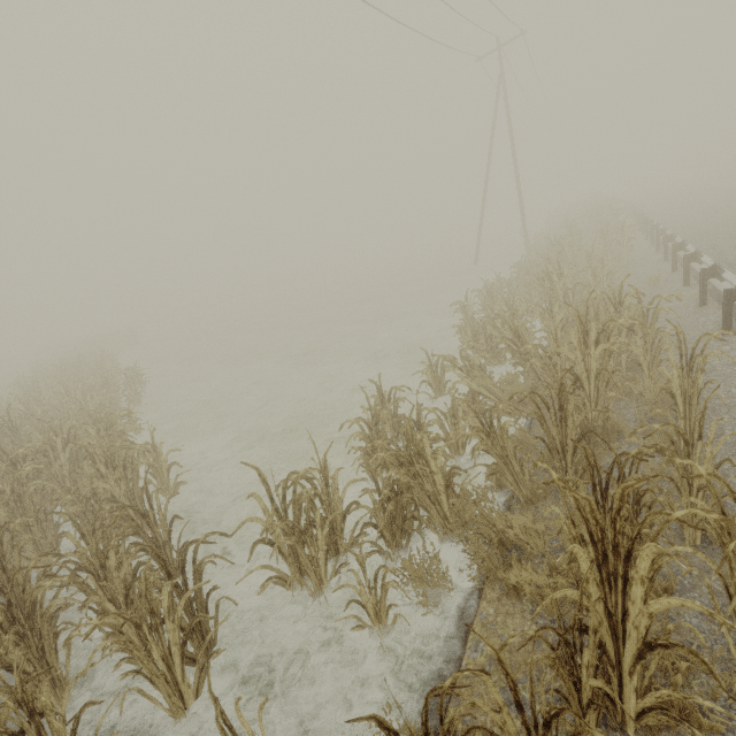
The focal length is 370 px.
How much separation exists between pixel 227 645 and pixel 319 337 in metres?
17.1

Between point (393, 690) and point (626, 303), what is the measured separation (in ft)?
21.0

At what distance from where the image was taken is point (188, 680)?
3.42 m

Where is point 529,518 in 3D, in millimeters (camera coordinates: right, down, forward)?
(1712, 1590, 3898)

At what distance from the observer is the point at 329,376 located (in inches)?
535

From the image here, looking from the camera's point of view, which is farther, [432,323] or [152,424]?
[432,323]

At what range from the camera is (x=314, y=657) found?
3.94 metres

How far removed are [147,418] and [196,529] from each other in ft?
28.0

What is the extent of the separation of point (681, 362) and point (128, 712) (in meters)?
6.96

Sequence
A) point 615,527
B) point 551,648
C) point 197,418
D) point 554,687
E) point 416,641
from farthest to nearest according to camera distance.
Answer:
point 197,418 → point 416,641 → point 554,687 → point 551,648 → point 615,527

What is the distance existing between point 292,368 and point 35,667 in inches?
495

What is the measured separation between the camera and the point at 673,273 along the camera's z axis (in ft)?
38.2

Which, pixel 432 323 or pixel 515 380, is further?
pixel 432 323

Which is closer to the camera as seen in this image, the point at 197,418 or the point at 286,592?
the point at 286,592

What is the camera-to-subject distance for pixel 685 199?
27.5 metres

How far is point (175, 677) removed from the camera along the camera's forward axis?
3340 millimetres

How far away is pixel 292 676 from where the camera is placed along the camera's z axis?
3.79 meters

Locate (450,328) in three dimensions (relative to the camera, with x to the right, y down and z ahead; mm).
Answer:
(3448, -1664, 15430)

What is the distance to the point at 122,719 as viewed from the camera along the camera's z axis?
12.1ft

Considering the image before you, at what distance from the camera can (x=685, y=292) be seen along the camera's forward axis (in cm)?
968

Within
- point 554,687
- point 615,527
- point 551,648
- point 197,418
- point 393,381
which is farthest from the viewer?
point 197,418
